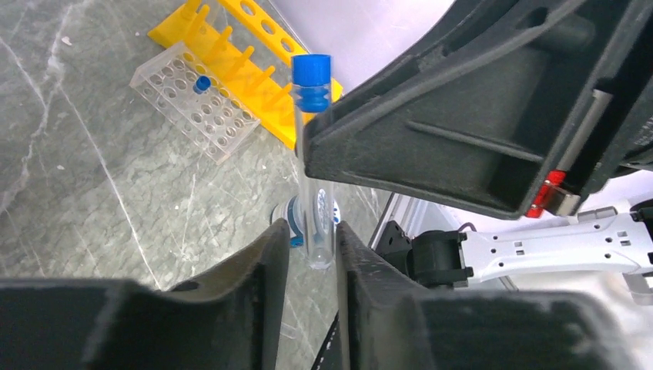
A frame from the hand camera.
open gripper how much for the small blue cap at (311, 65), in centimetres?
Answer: 1.2 cm
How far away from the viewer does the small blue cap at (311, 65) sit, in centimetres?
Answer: 10.0 cm
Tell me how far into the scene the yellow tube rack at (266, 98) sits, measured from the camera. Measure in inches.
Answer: 19.1 in
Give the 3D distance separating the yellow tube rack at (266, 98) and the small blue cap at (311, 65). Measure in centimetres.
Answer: 40.4 cm
